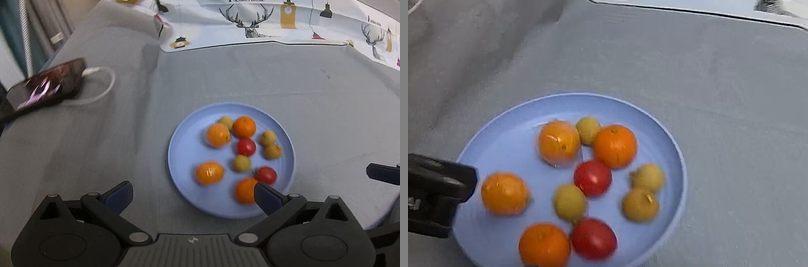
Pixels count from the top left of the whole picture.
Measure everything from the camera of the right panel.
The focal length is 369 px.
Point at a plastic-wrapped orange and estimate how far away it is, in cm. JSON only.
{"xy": [559, 143], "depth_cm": 30.1}
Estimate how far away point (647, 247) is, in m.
0.259
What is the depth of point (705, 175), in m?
0.326
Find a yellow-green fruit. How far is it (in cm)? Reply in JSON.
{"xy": [570, 201], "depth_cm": 28.1}
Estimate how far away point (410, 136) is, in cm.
28.4
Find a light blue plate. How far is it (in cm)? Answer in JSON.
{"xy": [495, 149], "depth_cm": 31.8}
